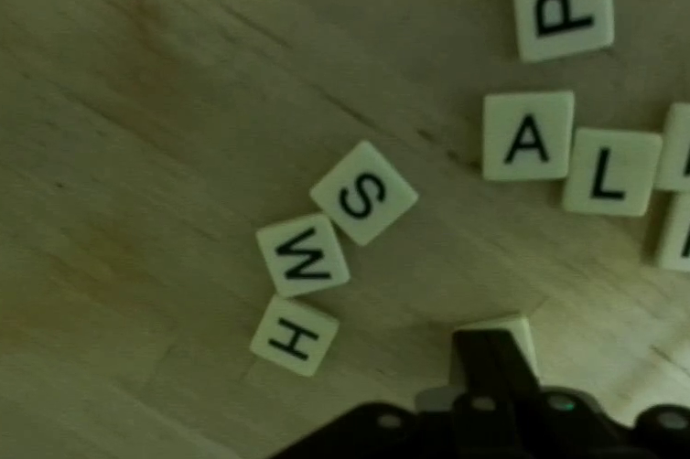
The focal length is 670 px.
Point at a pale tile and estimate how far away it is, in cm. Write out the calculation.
Position in the image: (615, 154)
Edges: (608, 215), (616, 130)
Apparent size = sqrt((616 - 608)^2 + (215 - 130)^2) = 85 px
Physical size ≈ 1.9 cm
Depth = focal length * physical size / apparent size = 670 * 1.9 / 85 = 15.0 cm
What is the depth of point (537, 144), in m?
0.147
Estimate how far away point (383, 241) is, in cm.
16.6
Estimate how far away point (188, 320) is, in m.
0.181
